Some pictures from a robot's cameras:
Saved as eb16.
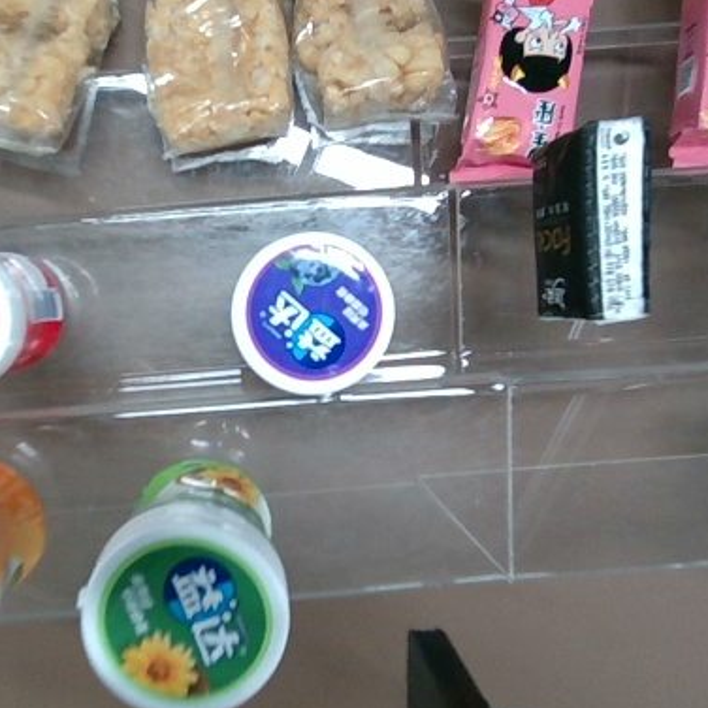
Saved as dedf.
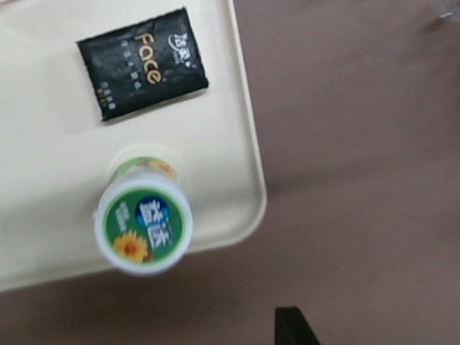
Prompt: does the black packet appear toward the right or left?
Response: left

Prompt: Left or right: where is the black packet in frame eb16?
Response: right

